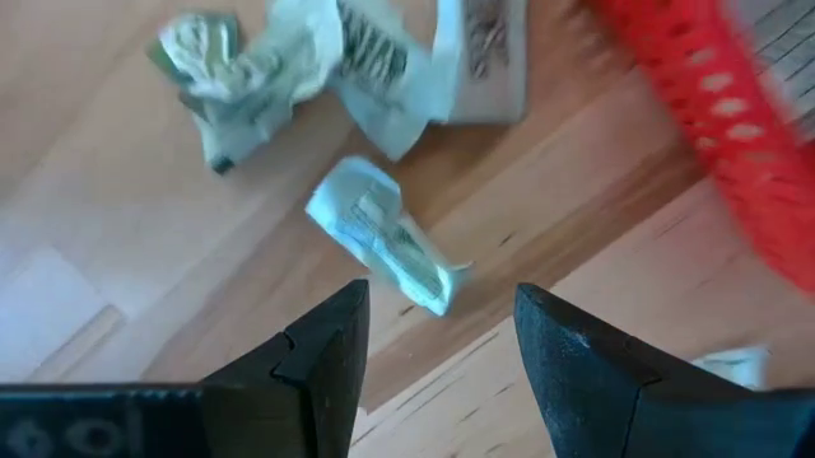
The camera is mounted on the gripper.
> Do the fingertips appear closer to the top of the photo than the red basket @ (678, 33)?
no
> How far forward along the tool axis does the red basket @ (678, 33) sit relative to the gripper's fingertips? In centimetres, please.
0.9
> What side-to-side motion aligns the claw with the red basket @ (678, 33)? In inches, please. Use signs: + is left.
-2.1
